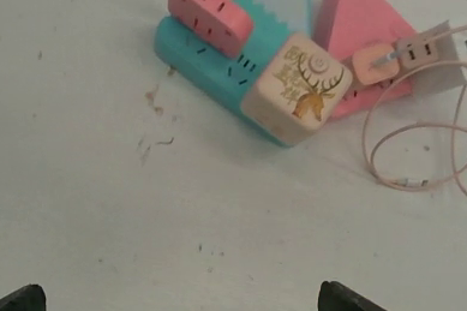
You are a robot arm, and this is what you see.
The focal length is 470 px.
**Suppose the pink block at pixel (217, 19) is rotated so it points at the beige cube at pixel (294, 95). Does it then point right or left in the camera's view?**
Right

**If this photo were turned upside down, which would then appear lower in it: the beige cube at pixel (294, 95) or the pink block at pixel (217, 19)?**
The pink block

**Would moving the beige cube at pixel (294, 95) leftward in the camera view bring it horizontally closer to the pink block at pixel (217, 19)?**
Yes

